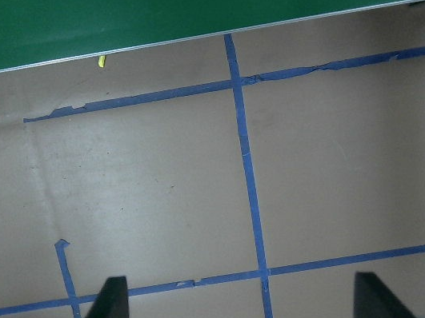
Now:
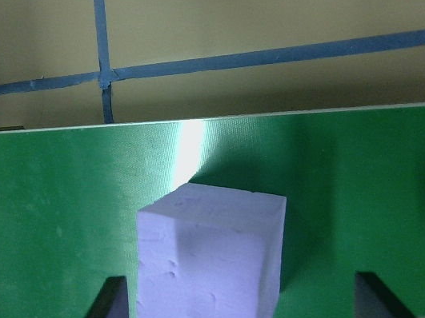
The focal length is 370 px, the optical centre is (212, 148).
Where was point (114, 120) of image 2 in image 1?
out of view
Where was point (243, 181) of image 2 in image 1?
out of view
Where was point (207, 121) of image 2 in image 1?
out of view
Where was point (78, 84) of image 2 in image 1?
out of view
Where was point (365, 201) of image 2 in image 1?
out of view
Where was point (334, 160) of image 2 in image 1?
out of view
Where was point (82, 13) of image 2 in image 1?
out of view
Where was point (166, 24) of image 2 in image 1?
out of view
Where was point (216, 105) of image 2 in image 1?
out of view
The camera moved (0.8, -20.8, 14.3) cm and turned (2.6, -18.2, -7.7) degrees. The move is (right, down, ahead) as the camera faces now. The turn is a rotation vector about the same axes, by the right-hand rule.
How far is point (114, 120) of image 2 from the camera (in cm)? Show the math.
Same point in image 1: out of view, so can't triangulate
Estimated depth: about 31.2 cm
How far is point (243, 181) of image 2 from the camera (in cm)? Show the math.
Same point in image 1: out of view, so can't triangulate
Estimated depth: about 20.8 cm
